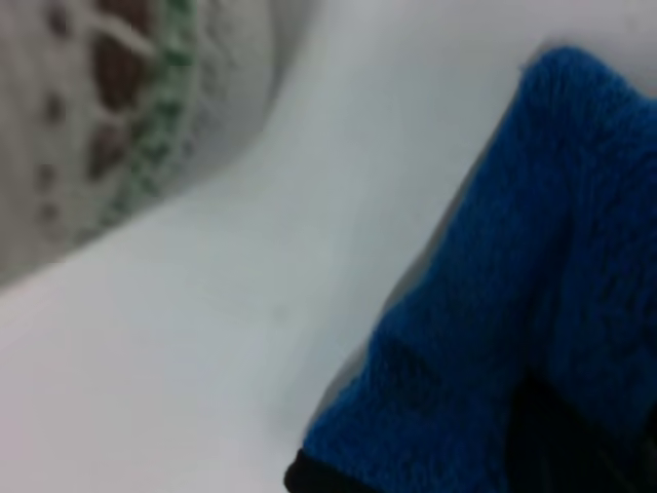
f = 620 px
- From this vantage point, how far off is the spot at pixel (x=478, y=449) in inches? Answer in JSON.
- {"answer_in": 5}
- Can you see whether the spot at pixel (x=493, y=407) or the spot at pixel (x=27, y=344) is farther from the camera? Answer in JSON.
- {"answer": "spot at pixel (x=27, y=344)"}
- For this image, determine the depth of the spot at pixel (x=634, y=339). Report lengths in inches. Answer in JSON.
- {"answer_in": 4}
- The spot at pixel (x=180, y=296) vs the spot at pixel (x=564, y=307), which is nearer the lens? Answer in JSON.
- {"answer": "spot at pixel (x=564, y=307)"}
